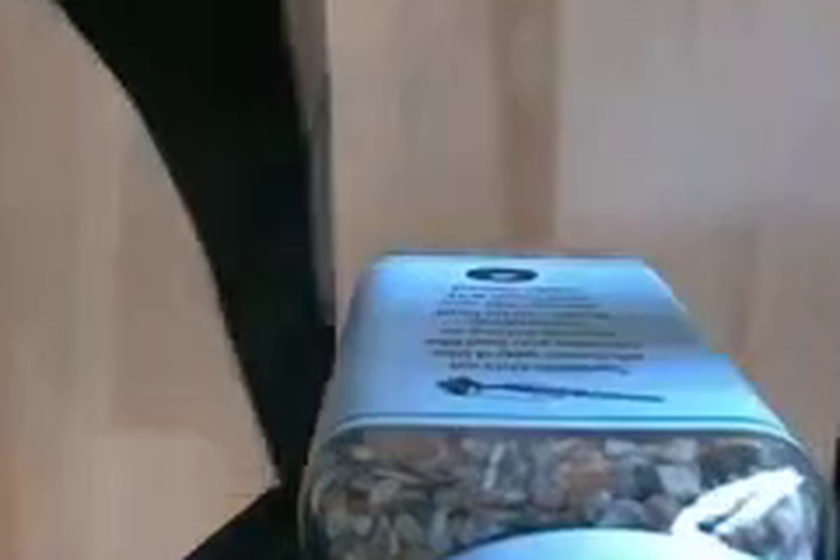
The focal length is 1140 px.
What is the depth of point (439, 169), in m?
0.229
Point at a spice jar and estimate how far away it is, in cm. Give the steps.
Location: (540, 411)
Edge pixels: (315, 448), (761, 404)
Size in pixels = sqrt((761 - 315)^2 + (448 - 404)^2) = 448 px
True size ≈ 3.7 cm
Distance from the camera = focal length * true size / size in pixels = 1140 * 3.7 / 448 = 9.4 cm
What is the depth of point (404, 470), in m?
0.084
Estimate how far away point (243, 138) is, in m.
0.111
